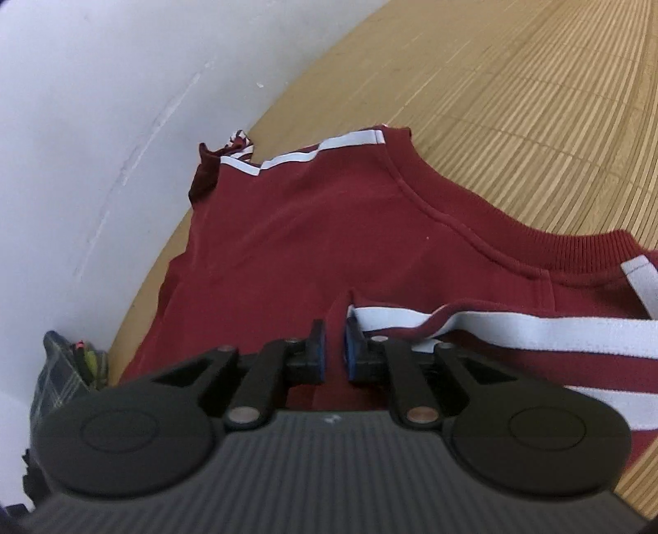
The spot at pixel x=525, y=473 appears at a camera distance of 40 millimetres.
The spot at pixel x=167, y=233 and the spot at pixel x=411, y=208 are 532 millimetres apart.
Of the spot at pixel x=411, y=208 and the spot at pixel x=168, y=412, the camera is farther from the spot at pixel x=411, y=208.
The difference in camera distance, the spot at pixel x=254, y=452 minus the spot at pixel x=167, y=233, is -495 millimetres.
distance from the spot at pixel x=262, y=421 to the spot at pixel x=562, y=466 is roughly 63 millimetres
